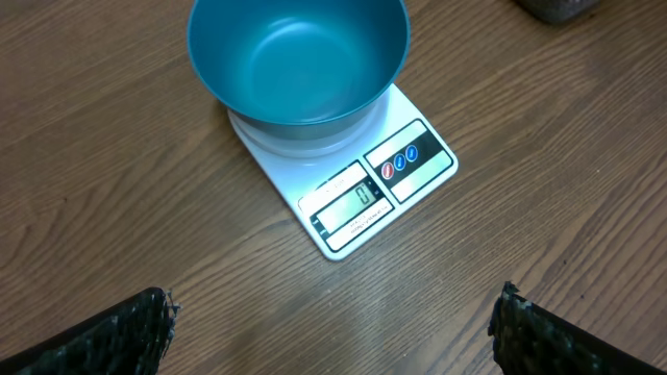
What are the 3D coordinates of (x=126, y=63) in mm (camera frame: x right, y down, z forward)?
(-224, -135, 361)

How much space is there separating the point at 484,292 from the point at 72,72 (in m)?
0.466

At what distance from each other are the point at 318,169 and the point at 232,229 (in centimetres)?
9.5

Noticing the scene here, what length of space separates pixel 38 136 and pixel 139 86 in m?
0.107

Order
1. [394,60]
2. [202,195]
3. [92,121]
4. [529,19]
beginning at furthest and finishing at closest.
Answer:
[529,19] → [92,121] → [202,195] → [394,60]

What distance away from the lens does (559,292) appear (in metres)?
0.294

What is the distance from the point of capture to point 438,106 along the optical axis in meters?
0.349

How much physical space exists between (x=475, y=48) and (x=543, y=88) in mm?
83

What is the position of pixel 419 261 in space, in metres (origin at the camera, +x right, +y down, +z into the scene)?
(0.075, 0.065, 0.300)

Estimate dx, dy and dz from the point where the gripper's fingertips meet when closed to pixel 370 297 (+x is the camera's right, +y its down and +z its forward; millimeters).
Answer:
(31, 60, 194)

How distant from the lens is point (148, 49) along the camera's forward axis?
367 millimetres

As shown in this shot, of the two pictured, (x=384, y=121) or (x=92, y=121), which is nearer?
(x=384, y=121)

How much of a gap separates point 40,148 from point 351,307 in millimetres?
337

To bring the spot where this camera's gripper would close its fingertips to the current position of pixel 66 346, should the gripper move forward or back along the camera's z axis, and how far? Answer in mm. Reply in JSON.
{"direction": "back", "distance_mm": 34}

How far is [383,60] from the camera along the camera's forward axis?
11.39 inches

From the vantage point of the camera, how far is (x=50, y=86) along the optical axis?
350mm

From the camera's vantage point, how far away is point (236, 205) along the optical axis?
12.31 inches

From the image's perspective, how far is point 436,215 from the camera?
31.3 centimetres

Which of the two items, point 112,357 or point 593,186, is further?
point 593,186

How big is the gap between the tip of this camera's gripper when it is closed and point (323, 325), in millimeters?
204

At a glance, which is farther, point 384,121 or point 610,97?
point 610,97

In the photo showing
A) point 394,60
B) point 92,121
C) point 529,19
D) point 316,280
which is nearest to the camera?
point 394,60

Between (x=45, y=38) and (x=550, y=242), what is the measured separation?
0.563 meters

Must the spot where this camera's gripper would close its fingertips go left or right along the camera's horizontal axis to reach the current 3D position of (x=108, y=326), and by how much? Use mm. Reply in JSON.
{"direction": "left", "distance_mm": 47}

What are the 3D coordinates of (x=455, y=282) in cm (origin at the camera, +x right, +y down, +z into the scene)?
(10.5, 8.2, 29.5)

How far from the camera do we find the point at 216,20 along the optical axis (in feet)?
0.900

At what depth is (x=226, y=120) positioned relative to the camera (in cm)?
34.1
